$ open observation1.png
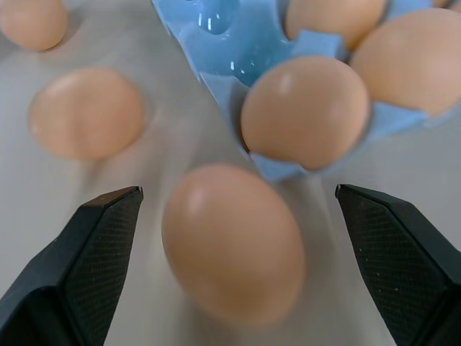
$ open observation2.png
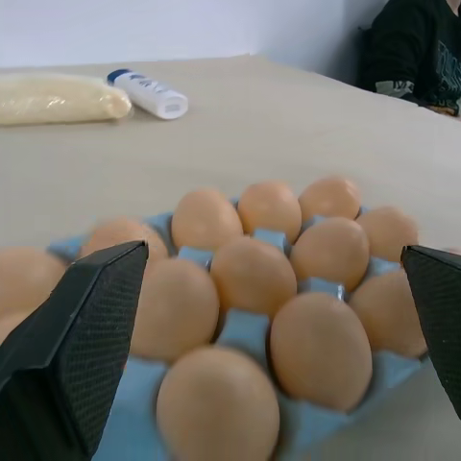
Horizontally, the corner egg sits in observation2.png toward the right.
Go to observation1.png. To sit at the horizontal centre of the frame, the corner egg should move left.
